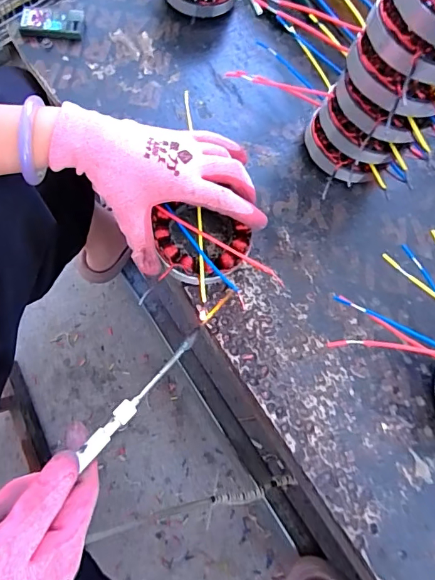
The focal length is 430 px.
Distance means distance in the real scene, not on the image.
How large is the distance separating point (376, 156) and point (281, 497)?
0.57 meters

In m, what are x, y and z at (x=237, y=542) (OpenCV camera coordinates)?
(0.024, 0.429, 0.859)

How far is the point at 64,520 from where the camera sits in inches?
11.09

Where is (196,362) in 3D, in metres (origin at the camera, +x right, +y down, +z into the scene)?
(-0.042, 0.114, 0.774)

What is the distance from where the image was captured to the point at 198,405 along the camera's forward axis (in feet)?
2.96

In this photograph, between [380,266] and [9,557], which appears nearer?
[9,557]

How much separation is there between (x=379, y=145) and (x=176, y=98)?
201mm

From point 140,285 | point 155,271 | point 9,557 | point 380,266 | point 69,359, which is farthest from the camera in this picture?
point 69,359

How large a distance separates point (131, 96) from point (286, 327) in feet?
0.90

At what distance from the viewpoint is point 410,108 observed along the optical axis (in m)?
0.32

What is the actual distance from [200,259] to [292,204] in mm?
123

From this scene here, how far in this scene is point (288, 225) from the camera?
1.361 ft

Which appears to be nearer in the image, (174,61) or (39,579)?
(39,579)

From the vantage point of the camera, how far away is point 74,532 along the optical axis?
0.28 metres

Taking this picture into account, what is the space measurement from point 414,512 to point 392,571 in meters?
0.04

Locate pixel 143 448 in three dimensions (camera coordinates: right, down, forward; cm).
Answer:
(-14.9, 28.9, 87.0)

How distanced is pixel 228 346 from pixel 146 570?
0.62m

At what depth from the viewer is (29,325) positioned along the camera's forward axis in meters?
0.88

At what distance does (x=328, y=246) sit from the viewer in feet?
1.37

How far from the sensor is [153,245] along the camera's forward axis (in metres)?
0.35

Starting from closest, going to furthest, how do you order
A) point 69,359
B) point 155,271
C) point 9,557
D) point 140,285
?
point 9,557, point 155,271, point 140,285, point 69,359

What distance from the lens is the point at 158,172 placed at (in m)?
0.32

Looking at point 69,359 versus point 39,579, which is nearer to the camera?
point 39,579
